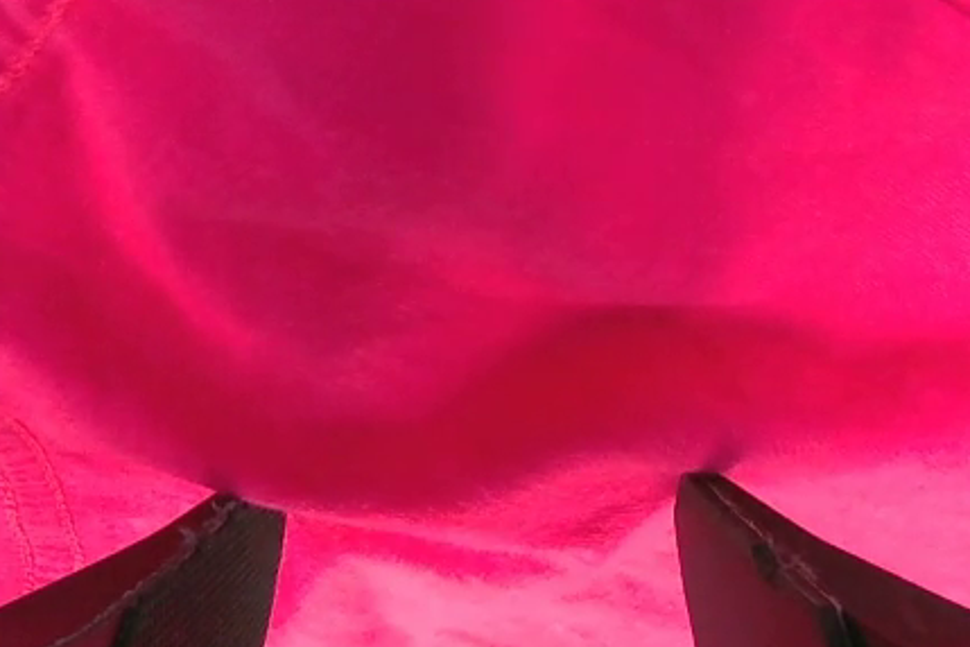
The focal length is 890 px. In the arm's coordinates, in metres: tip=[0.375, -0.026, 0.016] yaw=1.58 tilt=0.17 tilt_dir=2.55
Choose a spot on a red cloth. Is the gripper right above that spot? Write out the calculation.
Red cloth: pixel (417, 184)
Spot straight below the gripper: (486, 477)
Error right in the picture ≈ -0.008 m
Error up in the picture ≈ 0.056 m
Picture right, in the arm's axes = (cos(yaw), sin(yaw)) = (cos(1.58), sin(1.58)) = (-0.009, 1.000)
Picture up, in the arm's axes = (-sin(yaw), cos(yaw)) = (-1.000, -0.009)
Move = error right × picture right + error up × picture up = -0.008 × (-0.009, 1.000) + 0.056 × (-1.000, -0.009) = (-0.056, -0.009) m
New position = tip + move = (0.375, -0.026) + (-0.056, -0.009) = (0.319, -0.035) m
Length of the move = √((-0.056)² + (-0.009)²) = 0.057 m
Lined up (within 0.02 m)? 0.057 ≥ 0.02, so no
